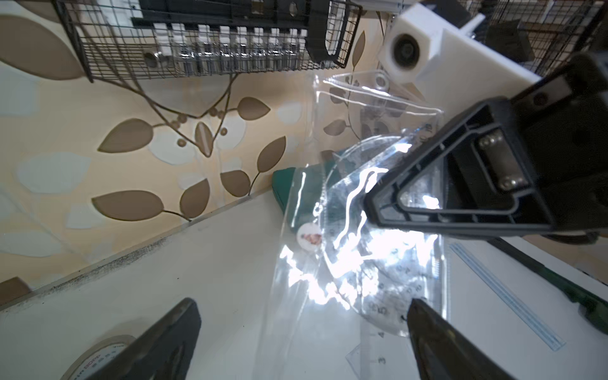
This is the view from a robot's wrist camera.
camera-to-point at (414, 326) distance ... 90 mm
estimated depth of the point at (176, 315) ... 81 mm
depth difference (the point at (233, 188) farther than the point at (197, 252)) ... 123 mm
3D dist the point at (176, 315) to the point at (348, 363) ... 335 mm
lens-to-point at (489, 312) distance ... 386 mm
